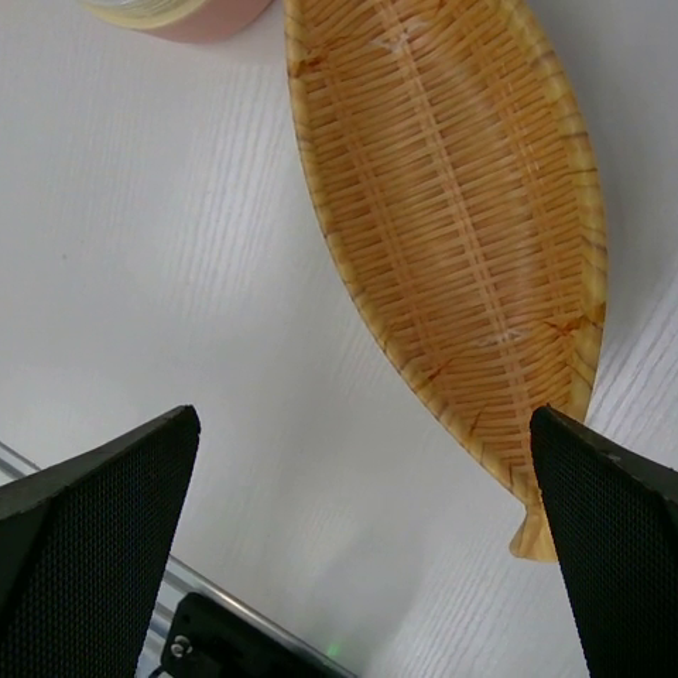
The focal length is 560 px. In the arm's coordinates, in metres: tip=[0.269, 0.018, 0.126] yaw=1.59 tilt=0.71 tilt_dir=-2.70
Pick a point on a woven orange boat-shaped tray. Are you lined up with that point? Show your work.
Woven orange boat-shaped tray: at (448, 158)
Spot straight below the gripper: (434, 344)
Offset right in the image: about -0.001 m
Offset up in the image: about 0.076 m
Image right, in the arm's axes = (cos(yaw), sin(yaw)) = (cos(1.59), sin(1.59)) = (-0.019, 1.000)
Image up, in the arm's axes = (-sin(yaw), cos(yaw)) = (-1.000, -0.019)
Move = offset right * image right + offset up * image up = -0.001 * (-0.019, 1.000) + 0.076 * (-1.000, -0.019) = (-0.076, -0.002) m
New position = tip + move = (0.269, 0.018) + (-0.076, -0.002) = (0.193, 0.016) m
Length of the move = sqrt((-0.076)^2 + (-0.002)^2) = 0.076 m
Lined up (within 0.02 m)? 0.076 >= 0.02, so no
